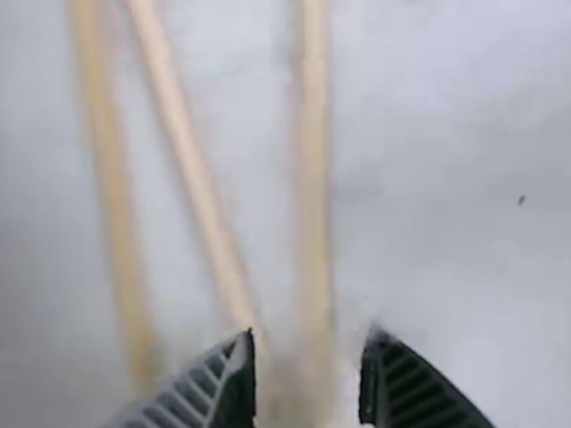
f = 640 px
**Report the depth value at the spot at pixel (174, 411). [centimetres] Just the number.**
10.4

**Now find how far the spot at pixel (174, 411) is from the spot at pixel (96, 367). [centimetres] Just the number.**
5.6

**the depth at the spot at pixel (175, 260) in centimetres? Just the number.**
14.5

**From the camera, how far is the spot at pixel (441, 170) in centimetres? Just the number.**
13.4

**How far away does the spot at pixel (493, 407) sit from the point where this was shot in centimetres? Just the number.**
14.5

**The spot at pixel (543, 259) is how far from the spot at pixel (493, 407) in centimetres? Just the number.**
3.7

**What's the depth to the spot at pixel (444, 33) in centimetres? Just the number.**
12.8

